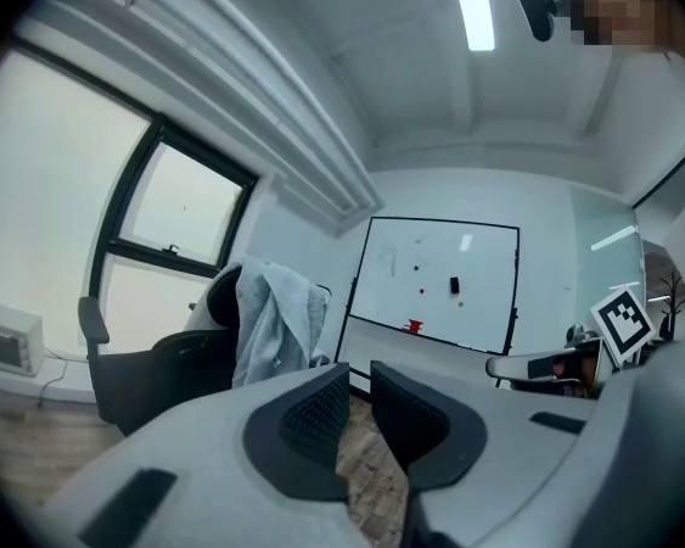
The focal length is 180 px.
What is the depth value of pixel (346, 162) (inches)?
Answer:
Approximately 53.7in
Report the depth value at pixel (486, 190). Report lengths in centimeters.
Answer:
Approximately 135.7cm
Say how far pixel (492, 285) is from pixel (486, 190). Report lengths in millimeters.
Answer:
Approximately 1000mm
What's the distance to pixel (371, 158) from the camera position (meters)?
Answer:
Approximately 2.224m
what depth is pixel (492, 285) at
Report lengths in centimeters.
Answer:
Approximately 101.6cm
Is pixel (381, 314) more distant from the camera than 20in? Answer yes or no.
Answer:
Yes
